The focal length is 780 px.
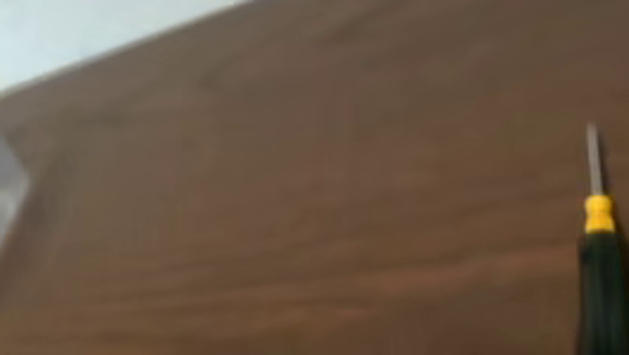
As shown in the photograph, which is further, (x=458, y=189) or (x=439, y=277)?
(x=458, y=189)

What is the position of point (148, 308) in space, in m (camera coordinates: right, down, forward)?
(-0.086, 0.068, 0.399)

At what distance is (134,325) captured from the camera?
39.4 cm

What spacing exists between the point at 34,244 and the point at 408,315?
0.909 feet

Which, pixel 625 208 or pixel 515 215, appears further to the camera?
pixel 515 215

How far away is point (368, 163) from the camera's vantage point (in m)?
0.409

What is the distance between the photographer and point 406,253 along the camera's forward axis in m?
0.350

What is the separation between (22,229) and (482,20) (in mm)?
325

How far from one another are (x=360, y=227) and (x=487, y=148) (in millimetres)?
72

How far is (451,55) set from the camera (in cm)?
44.8

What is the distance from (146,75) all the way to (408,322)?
360 mm

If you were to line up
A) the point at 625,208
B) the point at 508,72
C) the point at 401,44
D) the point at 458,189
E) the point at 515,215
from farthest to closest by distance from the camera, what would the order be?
the point at 401,44 → the point at 508,72 → the point at 458,189 → the point at 515,215 → the point at 625,208

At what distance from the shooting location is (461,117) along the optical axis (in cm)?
40.4

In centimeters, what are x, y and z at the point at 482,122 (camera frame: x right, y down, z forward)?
(8.5, -2.7, 39.4)

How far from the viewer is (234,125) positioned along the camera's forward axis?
1.622 feet

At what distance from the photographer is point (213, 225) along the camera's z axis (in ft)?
1.402

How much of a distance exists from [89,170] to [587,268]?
14.18 inches

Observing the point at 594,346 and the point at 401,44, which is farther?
the point at 401,44

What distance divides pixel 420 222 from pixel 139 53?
364 millimetres

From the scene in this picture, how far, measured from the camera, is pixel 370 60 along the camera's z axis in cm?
48.1

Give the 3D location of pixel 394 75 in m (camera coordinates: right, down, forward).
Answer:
(0.047, -0.060, 0.458)

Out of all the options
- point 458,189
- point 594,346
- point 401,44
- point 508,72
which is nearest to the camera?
point 594,346

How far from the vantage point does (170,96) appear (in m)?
0.560
